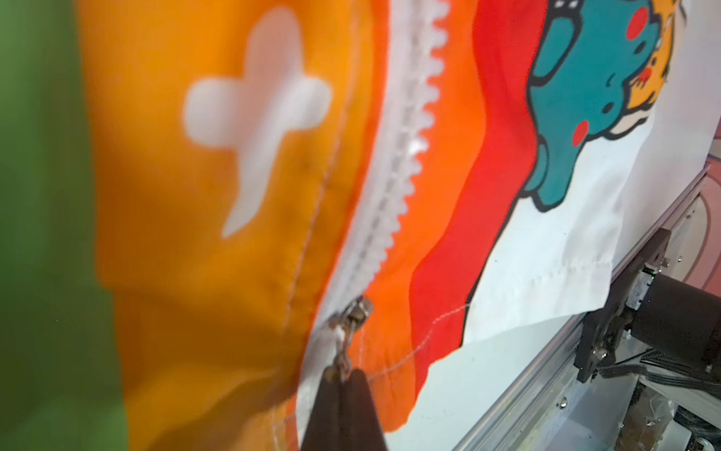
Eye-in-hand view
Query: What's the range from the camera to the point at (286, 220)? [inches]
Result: Maybe 3.0 in.
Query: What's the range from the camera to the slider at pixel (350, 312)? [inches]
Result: Maybe 4.1 in.
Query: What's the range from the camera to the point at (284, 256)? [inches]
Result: Maybe 3.2 in.
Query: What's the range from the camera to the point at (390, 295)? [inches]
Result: Maybe 4.6 in.
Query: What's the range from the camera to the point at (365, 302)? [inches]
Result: Maybe 4.3 in.
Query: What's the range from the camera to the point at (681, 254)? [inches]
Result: Maybe 23.9 in.
